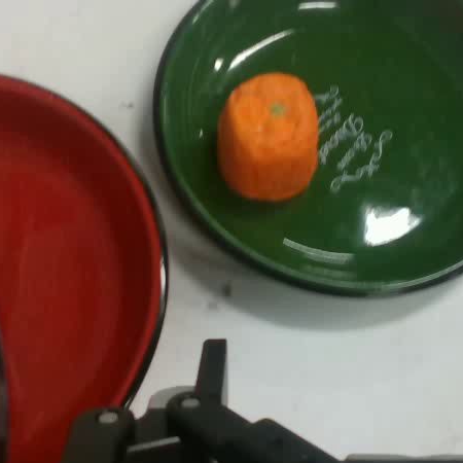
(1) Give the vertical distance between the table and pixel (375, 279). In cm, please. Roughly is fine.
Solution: 2
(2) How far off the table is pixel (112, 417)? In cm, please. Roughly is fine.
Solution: 21
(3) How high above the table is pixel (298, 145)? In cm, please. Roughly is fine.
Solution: 5
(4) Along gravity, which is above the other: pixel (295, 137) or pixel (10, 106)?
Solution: pixel (295, 137)
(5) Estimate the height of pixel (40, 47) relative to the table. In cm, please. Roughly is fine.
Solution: 0
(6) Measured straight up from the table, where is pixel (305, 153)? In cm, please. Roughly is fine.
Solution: 4
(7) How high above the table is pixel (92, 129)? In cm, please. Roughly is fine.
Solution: 3
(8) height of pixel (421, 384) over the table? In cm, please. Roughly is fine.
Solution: 0
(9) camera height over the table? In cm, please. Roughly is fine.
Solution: 33
